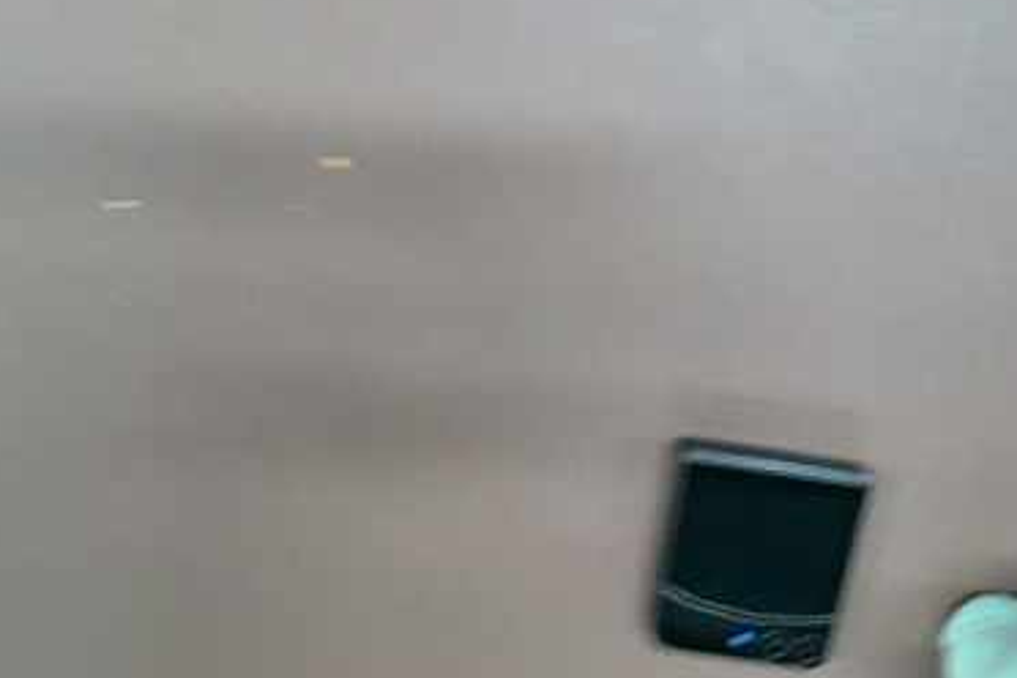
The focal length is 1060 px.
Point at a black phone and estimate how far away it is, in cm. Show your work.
Location: (761, 520)
Endpoints: (664, 539), (845, 568)
Size in pixels = sqrt((845 - 664)^2 + (568 - 539)^2) = 183 px
Physical size ≈ 7.0 cm
Depth = focal length * physical size / size in pixels = 1060 * 7.0 / 183 = 40.5 cm
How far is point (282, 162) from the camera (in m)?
0.38
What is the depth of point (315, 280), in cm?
38.7
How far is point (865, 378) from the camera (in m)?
0.39
